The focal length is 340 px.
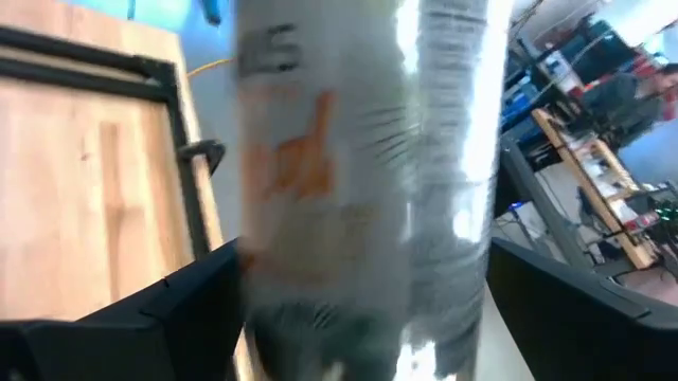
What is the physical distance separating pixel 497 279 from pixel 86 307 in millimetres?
432

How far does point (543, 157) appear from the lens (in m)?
2.938

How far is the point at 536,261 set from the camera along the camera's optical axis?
0.278ft

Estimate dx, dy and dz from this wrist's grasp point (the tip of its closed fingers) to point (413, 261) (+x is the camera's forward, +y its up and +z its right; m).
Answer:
(-0.040, 0.004, 0.003)

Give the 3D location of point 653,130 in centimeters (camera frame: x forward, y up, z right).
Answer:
(276.0, 48.5, 250.0)

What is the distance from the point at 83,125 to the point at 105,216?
5.58 inches

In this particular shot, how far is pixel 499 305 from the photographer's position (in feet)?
0.318

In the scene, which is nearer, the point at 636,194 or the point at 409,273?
the point at 409,273

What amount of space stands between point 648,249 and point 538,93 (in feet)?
4.596

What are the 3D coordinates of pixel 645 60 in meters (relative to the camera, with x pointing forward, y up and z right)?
(2.787, 1.064, 2.462)

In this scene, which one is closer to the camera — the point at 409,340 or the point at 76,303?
the point at 409,340

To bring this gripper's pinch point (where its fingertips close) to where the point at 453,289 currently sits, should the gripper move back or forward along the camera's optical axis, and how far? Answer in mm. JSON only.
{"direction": "back", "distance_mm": 34}

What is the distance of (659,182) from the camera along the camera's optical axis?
8.962 feet

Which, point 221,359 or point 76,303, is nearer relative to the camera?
point 221,359

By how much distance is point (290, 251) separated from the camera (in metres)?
0.069

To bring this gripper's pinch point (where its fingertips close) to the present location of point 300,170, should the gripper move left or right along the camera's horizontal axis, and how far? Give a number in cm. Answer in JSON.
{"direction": "left", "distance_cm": 1.9}

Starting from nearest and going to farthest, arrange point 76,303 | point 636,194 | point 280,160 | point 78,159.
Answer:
point 280,160
point 76,303
point 78,159
point 636,194

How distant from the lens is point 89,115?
476 millimetres

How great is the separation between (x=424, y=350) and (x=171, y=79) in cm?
62.3

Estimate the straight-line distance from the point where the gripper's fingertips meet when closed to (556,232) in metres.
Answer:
2.840

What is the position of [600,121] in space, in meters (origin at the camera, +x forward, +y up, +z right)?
(2.757, 0.561, 2.065)

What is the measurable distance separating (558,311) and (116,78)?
626 mm

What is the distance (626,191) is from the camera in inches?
93.45

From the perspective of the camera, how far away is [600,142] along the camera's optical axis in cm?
248.1

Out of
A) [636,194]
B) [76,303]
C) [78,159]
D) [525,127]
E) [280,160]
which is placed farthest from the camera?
[525,127]

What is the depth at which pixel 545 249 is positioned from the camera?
2.702 m
